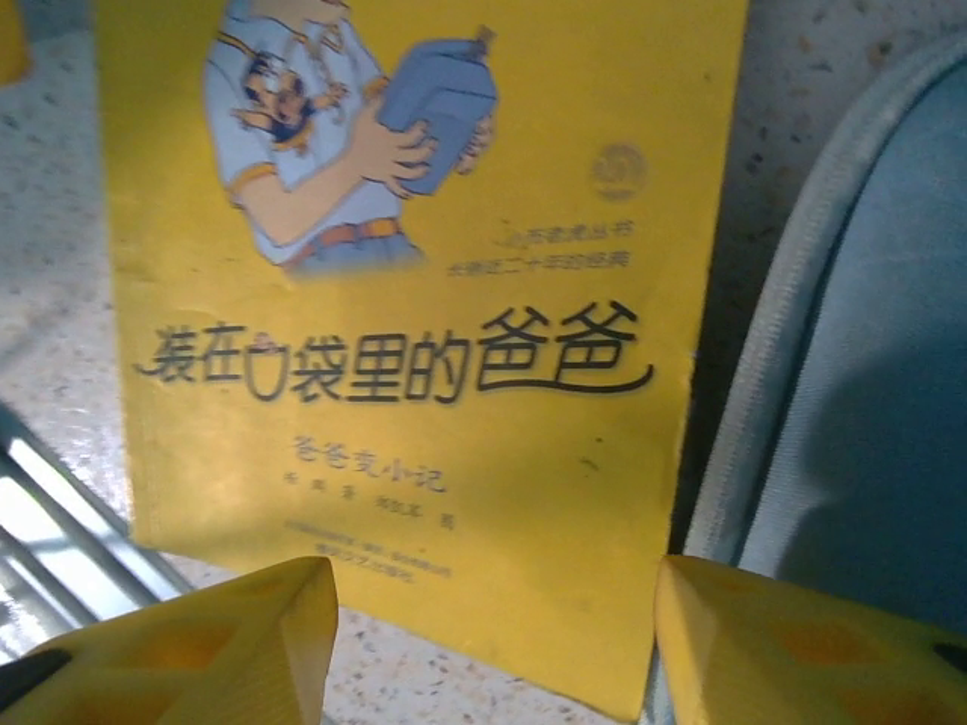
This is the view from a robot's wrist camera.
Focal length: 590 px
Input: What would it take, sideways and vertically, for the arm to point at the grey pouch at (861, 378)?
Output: right by 5.7 cm and up by 3.1 cm
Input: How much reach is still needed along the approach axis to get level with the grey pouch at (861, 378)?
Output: 1.3 cm
